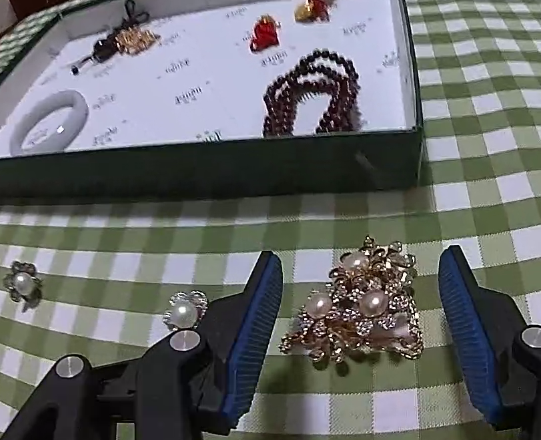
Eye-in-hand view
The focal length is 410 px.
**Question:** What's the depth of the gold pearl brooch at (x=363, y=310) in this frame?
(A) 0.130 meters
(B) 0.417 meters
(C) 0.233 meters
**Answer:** (A)

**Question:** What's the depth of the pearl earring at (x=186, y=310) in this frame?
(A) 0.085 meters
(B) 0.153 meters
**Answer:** (B)

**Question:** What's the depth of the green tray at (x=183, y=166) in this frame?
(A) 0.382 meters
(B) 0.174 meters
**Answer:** (B)

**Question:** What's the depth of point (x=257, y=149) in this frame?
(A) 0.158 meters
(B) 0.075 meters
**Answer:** (A)

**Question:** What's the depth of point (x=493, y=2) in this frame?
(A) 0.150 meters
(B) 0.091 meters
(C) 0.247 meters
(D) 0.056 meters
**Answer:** (C)

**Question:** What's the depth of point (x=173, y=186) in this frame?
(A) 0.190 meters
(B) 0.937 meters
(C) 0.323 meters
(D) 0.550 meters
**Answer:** (A)

